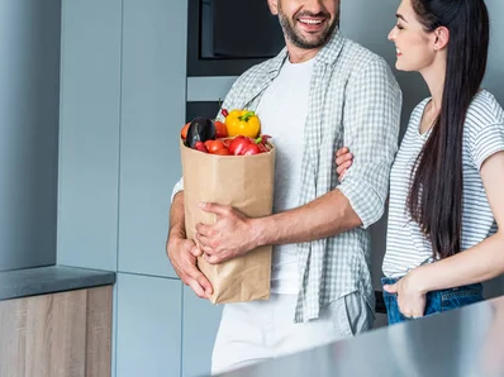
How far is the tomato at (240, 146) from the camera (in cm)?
196.0
